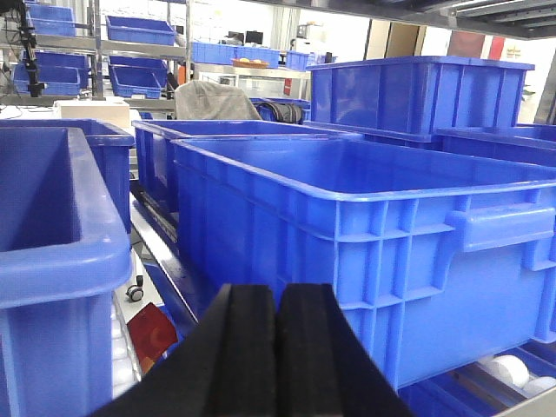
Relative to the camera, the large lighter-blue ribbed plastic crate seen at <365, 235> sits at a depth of 30.1 cm.
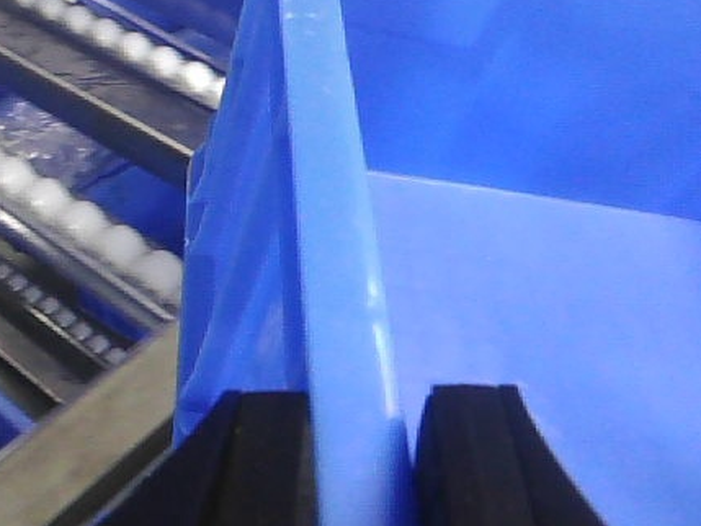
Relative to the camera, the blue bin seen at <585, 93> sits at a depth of 34.1 cm.
